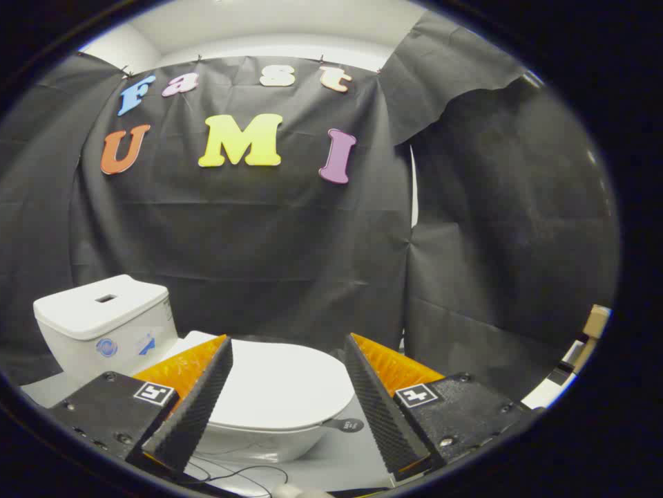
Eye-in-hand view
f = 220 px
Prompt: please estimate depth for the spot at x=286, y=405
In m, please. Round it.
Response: Roughly 0.33 m.

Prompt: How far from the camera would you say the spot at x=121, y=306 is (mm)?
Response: The camera is 300 mm from the spot at x=121, y=306.

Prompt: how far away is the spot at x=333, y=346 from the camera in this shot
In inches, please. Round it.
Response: I'd say 44 in.

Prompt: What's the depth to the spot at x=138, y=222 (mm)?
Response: It's roughly 804 mm from the lens.

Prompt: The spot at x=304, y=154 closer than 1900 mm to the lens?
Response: Yes.

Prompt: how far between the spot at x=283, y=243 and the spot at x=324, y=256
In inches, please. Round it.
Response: 8 in or so.

